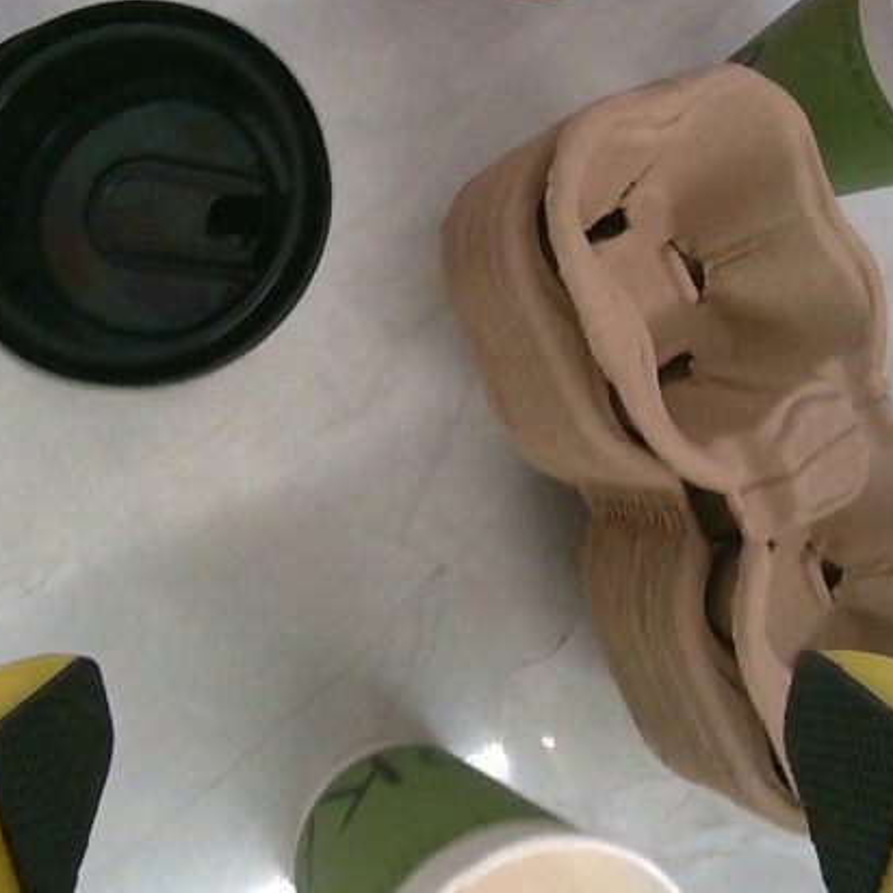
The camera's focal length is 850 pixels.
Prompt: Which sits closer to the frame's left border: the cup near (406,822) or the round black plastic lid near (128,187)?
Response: The round black plastic lid.

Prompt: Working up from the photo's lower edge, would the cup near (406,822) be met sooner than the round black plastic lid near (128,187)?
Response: Yes.

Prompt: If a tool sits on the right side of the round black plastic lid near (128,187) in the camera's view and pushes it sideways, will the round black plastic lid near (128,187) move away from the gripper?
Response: Yes.

